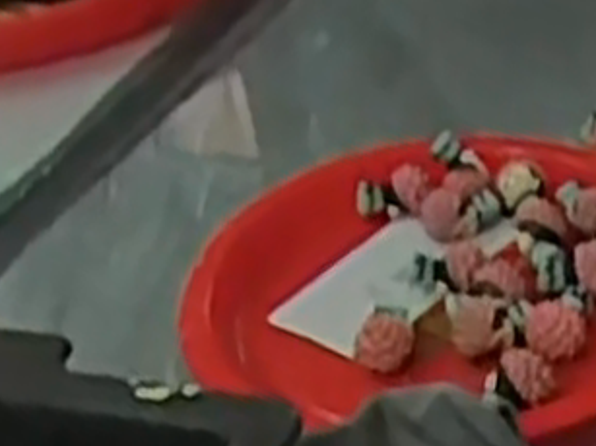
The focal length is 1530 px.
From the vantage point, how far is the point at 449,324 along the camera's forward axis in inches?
20.80

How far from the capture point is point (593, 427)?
1.549 feet

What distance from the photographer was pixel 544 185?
1.908ft

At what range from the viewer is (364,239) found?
23.40 inches

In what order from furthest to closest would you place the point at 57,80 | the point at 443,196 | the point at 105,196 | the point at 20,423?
the point at 57,80
the point at 105,196
the point at 443,196
the point at 20,423

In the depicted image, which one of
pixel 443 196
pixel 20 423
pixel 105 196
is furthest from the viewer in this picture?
pixel 105 196

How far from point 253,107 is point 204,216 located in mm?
97

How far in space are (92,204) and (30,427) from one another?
0.720 feet

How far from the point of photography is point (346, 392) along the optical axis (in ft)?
1.703

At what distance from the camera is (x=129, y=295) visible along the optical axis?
1.958 feet

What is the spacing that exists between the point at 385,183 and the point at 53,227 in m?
0.140

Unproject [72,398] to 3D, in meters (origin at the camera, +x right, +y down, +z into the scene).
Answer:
(-0.061, 0.048, 0.432)

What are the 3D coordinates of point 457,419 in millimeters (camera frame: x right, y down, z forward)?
(44, 55, 427)

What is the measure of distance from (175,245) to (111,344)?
57mm

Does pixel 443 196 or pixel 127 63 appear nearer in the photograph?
pixel 443 196

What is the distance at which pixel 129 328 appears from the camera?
0.583 metres

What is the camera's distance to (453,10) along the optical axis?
2.663 feet

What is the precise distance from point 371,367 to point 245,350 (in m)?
0.046

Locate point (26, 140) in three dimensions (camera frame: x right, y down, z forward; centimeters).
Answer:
(-11.9, -3.7, 70.0)

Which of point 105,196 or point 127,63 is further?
point 127,63

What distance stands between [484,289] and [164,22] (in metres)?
0.312

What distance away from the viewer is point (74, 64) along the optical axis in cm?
77.5

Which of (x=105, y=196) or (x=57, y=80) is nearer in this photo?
(x=105, y=196)
